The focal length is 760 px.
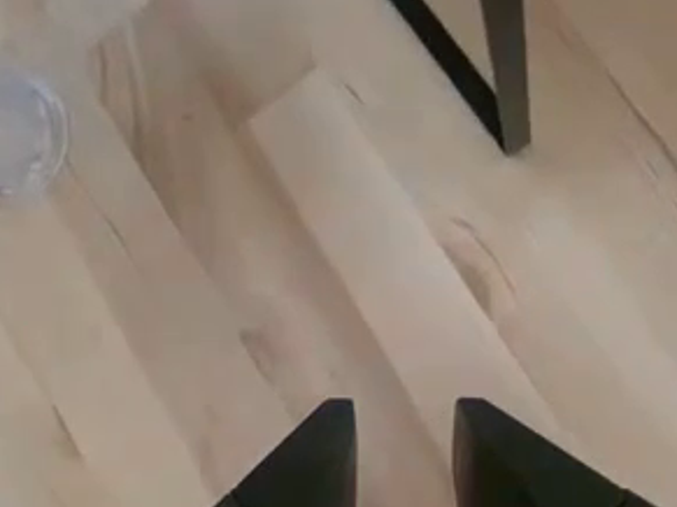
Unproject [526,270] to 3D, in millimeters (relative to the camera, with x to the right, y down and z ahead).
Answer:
(76, 7, 301)

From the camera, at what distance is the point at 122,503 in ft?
1.088

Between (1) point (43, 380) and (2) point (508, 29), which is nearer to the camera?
(2) point (508, 29)

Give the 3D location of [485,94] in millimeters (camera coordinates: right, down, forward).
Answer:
(61, -65, 315)

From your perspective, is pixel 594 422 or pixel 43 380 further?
pixel 43 380

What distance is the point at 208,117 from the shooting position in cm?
34.6

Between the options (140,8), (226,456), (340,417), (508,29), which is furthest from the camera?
(140,8)

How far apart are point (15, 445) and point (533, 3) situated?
30.4 centimetres

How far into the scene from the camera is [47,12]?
37.7cm

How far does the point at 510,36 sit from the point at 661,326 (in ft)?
0.467

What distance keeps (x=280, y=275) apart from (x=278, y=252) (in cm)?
1.0

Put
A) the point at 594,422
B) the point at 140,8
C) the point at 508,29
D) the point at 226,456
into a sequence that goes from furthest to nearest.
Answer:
the point at 140,8 > the point at 226,456 > the point at 594,422 > the point at 508,29

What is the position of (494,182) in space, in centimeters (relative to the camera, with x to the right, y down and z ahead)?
(6.4, -2.9, 30.9)

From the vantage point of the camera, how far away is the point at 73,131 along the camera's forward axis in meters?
0.364

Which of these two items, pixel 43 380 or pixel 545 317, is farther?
pixel 43 380

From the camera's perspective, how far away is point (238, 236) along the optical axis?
33.5 cm

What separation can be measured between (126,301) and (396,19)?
0.568ft

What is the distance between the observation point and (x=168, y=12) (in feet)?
1.178

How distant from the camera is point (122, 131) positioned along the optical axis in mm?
357

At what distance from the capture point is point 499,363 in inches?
11.76

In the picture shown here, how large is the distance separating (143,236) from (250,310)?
0.207 feet

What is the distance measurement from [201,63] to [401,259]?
131mm

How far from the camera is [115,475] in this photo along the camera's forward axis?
33.4 cm
